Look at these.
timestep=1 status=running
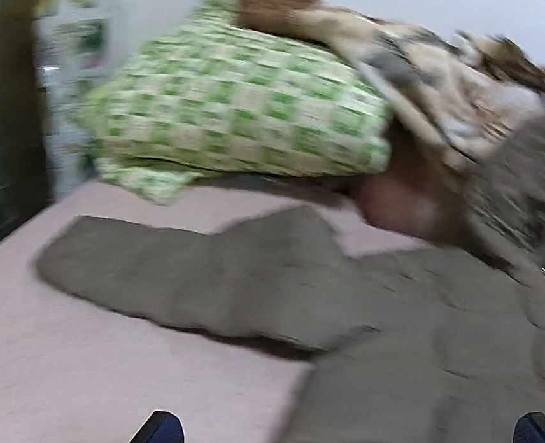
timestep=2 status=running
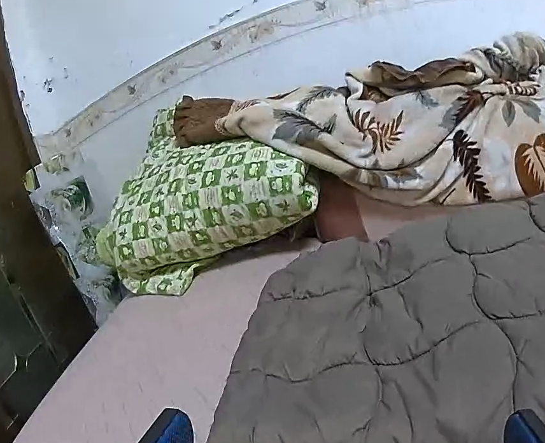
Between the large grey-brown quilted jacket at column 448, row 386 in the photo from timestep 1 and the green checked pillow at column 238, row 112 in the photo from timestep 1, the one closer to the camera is the large grey-brown quilted jacket.
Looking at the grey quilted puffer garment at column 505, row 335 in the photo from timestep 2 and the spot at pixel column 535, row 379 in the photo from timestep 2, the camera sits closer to the spot at pixel column 535, row 379 in the photo from timestep 2.
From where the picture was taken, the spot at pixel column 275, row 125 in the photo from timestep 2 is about seventy-seven centimetres away.
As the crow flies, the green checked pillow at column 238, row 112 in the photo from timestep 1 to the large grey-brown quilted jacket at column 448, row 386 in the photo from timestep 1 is forty-five centimetres.
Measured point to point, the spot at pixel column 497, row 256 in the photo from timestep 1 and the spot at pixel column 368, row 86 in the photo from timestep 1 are thirty centimetres apart.
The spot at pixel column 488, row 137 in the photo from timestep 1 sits fifty-four centimetres from the camera.
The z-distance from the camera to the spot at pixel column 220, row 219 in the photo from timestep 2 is seventy-seven centimetres.
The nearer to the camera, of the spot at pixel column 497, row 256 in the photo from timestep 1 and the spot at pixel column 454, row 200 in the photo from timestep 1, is the spot at pixel column 497, row 256 in the photo from timestep 1.
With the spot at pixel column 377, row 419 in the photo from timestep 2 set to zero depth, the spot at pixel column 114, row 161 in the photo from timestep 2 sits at one hundred centimetres.
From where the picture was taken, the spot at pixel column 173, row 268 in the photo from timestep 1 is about forty-three centimetres away.
